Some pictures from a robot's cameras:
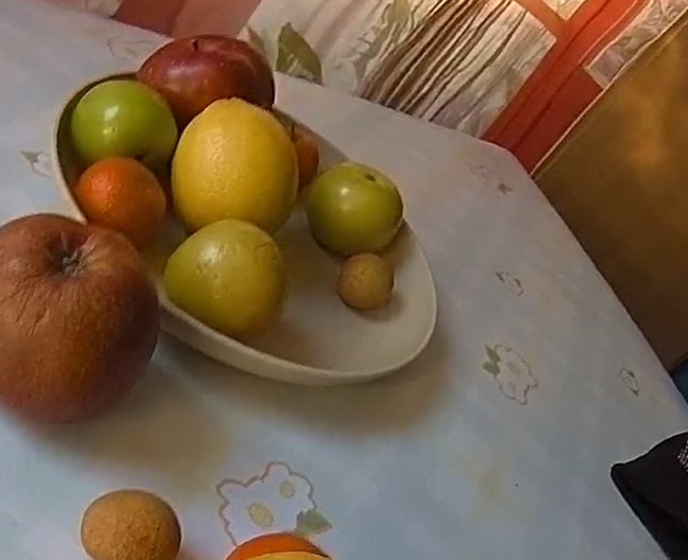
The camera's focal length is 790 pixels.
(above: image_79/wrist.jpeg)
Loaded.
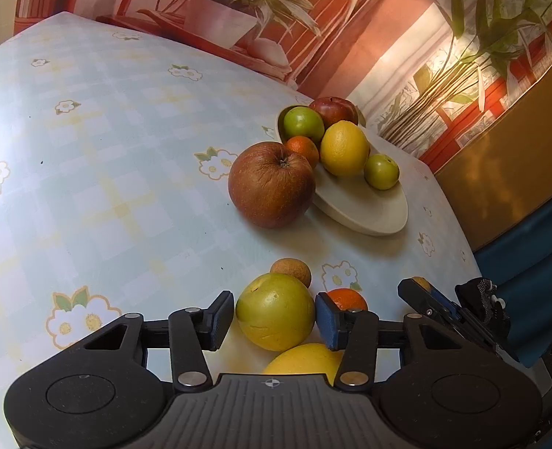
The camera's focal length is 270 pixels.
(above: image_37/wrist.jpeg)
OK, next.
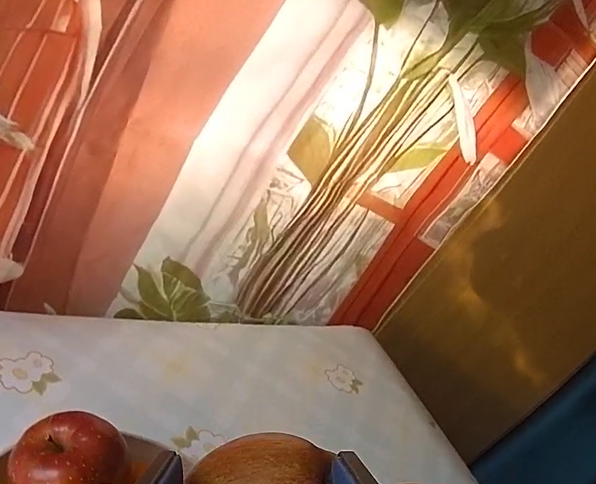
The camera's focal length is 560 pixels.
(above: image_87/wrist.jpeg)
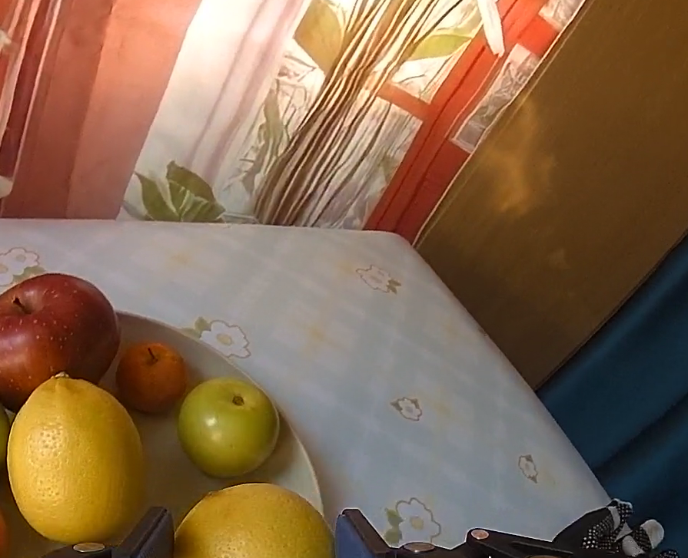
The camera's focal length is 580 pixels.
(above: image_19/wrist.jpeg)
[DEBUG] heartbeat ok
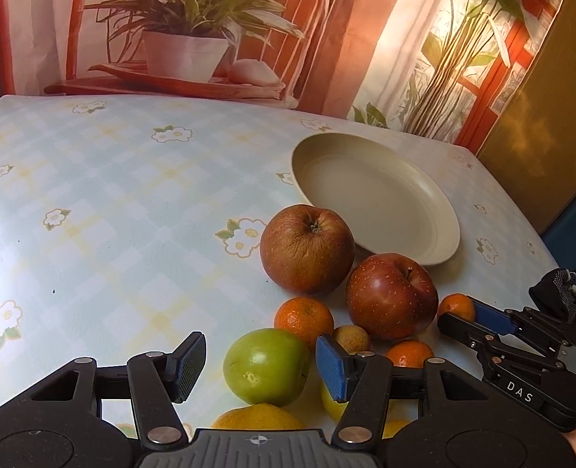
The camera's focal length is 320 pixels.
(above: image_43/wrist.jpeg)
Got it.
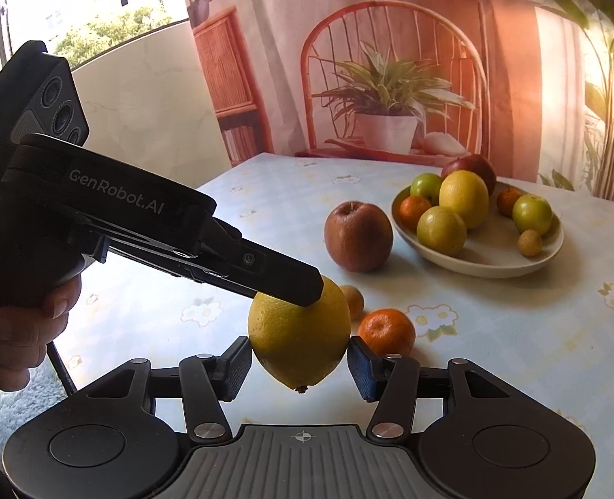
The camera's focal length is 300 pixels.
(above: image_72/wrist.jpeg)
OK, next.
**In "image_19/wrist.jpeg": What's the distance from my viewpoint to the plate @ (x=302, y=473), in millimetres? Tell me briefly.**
266 mm.

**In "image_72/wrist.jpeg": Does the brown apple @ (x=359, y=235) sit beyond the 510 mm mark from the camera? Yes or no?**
No.

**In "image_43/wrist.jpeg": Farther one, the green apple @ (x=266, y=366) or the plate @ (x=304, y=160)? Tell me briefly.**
It's the plate.

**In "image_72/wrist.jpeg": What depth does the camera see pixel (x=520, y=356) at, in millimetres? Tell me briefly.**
Approximately 165 mm.

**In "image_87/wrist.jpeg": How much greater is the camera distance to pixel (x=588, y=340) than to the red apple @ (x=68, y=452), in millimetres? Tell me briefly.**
Roughly 510 mm.

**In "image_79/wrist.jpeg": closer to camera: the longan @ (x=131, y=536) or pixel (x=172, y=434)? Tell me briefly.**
The longan @ (x=131, y=536) is the nearer one.

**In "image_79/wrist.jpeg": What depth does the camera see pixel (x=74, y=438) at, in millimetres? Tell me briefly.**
I'd say 240 mm.

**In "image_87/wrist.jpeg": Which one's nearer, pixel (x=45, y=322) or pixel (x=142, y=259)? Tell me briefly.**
Pixel (x=45, y=322) is closest.

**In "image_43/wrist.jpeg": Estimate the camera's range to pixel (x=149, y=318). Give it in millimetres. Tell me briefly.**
I'd estimate 192 mm.

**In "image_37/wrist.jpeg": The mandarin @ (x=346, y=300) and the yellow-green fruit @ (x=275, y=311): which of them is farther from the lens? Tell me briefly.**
The mandarin, I'd say.

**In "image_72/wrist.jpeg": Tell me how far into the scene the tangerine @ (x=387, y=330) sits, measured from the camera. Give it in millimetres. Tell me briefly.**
The camera is 177 mm from the tangerine @ (x=387, y=330).

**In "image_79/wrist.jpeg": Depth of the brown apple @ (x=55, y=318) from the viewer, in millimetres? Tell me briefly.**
Maybe 209 mm.

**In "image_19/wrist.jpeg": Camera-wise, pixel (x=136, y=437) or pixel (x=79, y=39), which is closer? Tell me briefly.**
That would be pixel (x=136, y=437).

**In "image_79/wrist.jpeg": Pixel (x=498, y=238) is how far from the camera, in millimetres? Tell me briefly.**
Maybe 560 mm.

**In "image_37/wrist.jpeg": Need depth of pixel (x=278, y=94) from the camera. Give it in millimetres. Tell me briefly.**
Maybe 381 mm.

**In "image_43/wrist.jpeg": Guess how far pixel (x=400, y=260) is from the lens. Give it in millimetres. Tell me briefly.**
Pixel (x=400, y=260) sits about 212 mm away.

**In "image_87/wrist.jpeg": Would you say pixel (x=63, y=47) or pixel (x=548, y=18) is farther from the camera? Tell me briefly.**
Pixel (x=548, y=18) is farther.

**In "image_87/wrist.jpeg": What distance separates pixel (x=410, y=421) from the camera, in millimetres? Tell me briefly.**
Estimated at 536 mm.

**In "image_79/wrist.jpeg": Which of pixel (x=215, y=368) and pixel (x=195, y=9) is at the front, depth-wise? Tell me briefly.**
Pixel (x=215, y=368), I think.

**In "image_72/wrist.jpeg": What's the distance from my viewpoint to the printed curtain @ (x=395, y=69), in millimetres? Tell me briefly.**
It's roughly 500 mm from the lens.

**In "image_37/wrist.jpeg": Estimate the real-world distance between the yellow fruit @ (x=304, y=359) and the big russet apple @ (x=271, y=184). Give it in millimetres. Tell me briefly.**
approx 112 mm

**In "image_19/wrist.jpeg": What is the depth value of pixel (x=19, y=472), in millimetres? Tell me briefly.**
That's 171 mm.

